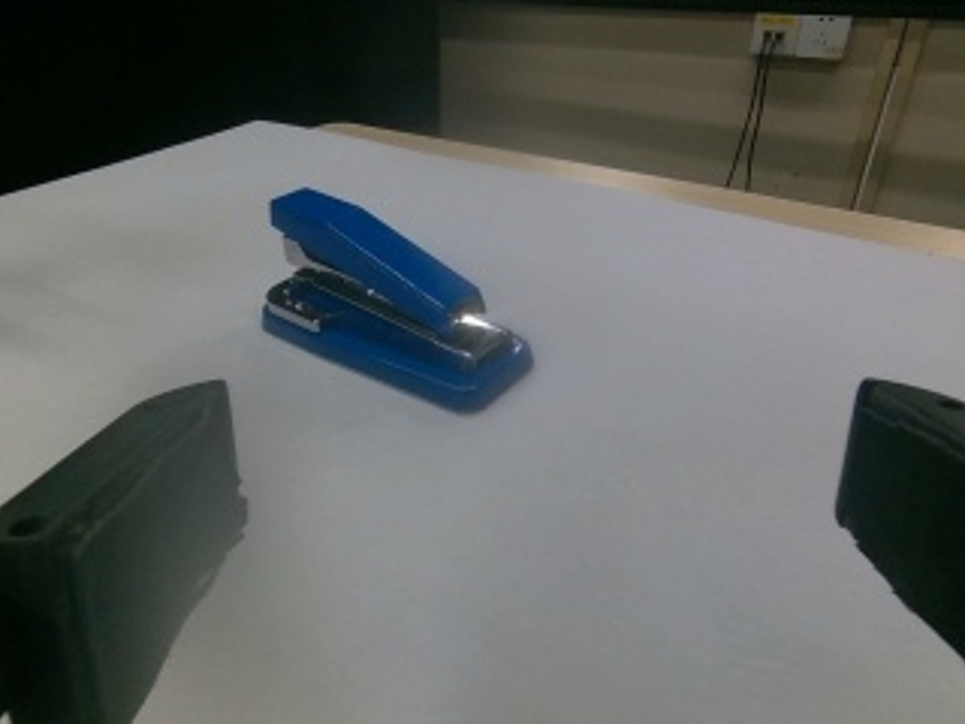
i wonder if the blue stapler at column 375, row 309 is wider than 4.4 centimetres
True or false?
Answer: True.
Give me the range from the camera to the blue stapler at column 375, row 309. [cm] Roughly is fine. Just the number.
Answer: 28
